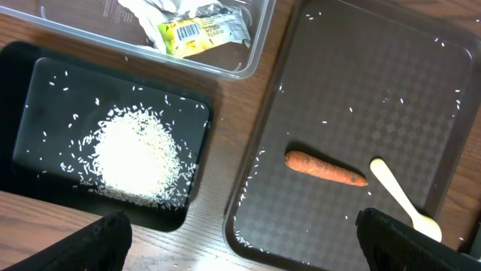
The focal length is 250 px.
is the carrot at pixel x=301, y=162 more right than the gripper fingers yes
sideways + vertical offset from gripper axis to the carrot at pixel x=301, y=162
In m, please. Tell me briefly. It's 0.081 m to the right and 0.107 m down.
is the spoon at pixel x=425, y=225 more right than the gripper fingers yes
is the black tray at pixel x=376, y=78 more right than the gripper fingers yes
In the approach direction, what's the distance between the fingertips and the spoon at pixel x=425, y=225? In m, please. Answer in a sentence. The approach-axis offset between the TCP and the spoon at pixel x=425, y=225 is 0.188 m.
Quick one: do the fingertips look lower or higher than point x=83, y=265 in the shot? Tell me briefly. In the shot, the fingertips appear higher than point x=83, y=265.
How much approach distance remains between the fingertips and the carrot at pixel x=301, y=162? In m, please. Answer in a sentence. The axial distance from the jaws to the carrot at pixel x=301, y=162 is 0.213 m.
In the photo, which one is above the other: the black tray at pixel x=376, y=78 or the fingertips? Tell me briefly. In the photo, the black tray at pixel x=376, y=78 is above the fingertips.
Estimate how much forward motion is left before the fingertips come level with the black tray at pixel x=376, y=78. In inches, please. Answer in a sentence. The approach-axis offset between the TCP and the black tray at pixel x=376, y=78 is 11.2 in.
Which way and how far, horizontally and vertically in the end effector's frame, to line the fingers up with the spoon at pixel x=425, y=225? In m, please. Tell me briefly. You'd move 0.266 m to the right and 0.200 m down.
